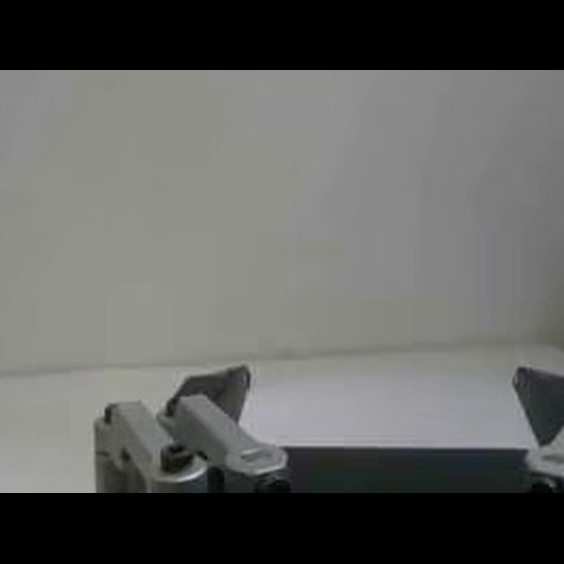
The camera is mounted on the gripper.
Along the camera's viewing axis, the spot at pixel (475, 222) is 73.4 centimetres out.
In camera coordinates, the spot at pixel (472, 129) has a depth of 71.7 centimetres.
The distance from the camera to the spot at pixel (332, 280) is 73.5 centimetres.
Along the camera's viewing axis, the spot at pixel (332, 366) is 70.6 centimetres out.
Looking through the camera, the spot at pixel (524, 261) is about 74.4 centimetres away.
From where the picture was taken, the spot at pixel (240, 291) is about 73.1 centimetres away.
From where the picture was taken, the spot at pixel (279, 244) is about 72.6 centimetres away.
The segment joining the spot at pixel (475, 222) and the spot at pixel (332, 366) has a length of 21.6 centimetres.
